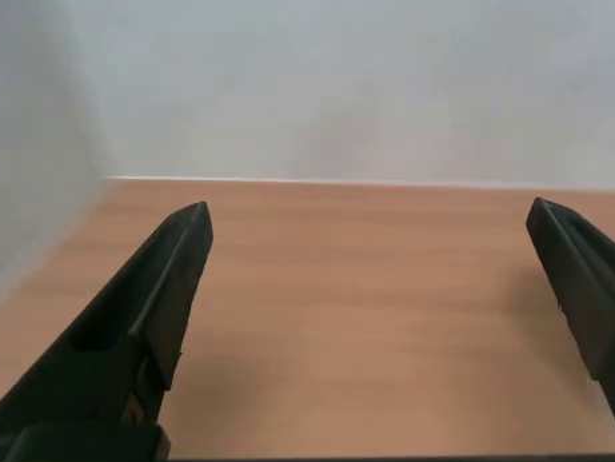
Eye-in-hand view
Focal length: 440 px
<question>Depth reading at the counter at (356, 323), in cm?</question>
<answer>59.6 cm</answer>
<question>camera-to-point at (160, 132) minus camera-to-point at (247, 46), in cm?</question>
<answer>12.9 cm</answer>
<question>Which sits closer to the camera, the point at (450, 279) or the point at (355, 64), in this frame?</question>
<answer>the point at (450, 279)</answer>
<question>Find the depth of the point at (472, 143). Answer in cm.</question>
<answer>83.0 cm</answer>
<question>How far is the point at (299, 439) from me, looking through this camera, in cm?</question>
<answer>46.9 cm</answer>
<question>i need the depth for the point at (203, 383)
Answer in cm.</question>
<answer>53.4 cm</answer>
